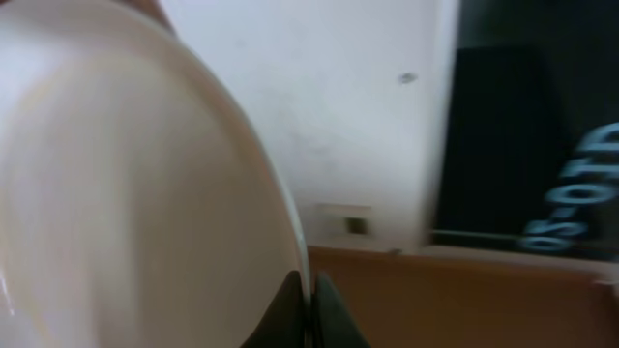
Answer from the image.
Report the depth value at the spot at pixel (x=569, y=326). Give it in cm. 69.9
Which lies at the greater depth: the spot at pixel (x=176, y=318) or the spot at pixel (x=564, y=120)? spot at pixel (x=564, y=120)
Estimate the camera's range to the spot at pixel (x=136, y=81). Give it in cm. 12.1
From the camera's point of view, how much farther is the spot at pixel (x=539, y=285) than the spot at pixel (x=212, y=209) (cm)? 64.7
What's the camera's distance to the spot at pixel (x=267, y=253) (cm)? 10.8
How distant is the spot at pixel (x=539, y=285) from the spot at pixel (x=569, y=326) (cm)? 9.4
